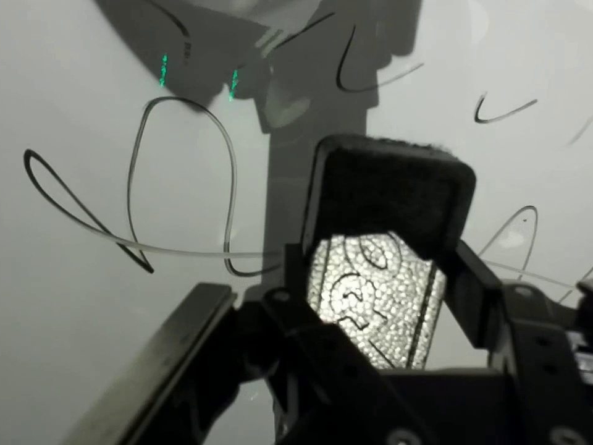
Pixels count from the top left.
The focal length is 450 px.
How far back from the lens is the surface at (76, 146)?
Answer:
The surface at (76, 146) sits about 23.8 cm away.
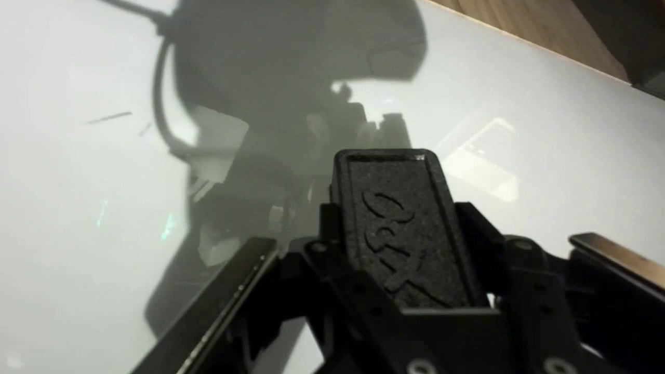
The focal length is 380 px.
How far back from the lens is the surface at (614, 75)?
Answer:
The surface at (614, 75) sits about 64.2 cm away.
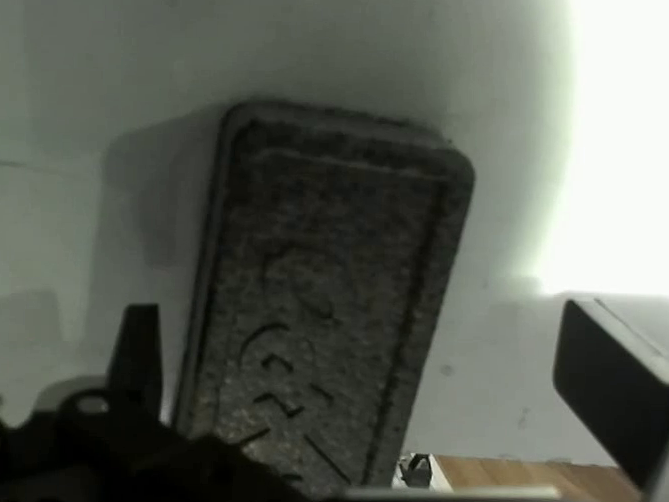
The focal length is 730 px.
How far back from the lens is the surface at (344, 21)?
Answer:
The surface at (344, 21) sits about 16.8 cm away.
